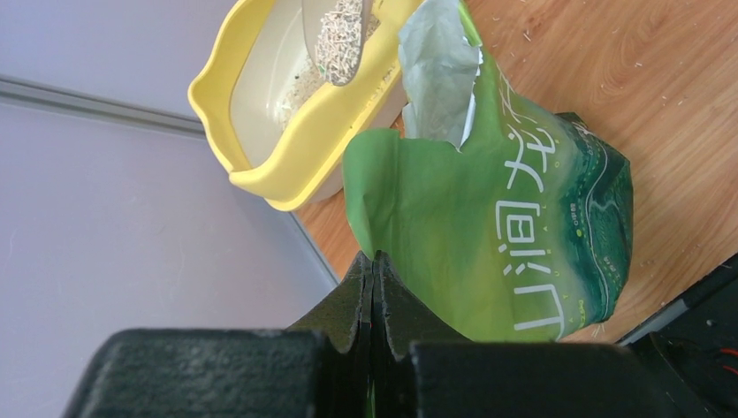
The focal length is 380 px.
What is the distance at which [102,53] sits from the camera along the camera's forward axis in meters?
0.608

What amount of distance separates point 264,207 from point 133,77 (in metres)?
0.310

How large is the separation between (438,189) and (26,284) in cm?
45.1

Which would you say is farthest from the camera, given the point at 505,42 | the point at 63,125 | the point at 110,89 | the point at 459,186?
the point at 110,89

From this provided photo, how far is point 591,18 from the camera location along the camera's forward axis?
0.367 meters

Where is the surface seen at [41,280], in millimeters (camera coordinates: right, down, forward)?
(-344, 75, 402)

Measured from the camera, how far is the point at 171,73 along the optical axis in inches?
27.14

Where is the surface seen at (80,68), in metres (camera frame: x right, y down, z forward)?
(-0.452, -0.221, 0.605)

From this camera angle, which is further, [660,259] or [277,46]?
[277,46]

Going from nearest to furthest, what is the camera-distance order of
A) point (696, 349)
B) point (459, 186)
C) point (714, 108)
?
point (459, 186), point (696, 349), point (714, 108)

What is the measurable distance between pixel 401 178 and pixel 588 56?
324 millimetres

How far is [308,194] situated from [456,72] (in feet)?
1.088

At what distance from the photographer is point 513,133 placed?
0.197m

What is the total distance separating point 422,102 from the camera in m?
0.189

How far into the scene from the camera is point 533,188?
0.690 feet

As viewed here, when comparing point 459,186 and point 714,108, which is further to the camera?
point 714,108

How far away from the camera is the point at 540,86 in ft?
1.303

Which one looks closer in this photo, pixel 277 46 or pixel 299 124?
pixel 299 124

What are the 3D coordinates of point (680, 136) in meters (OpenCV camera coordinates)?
(0.267, -0.062, 0.319)

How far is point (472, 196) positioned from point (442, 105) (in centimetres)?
4.8

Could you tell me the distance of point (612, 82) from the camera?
1.160 ft

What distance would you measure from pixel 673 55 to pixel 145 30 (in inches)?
27.89

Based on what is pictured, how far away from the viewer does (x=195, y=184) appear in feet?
2.152
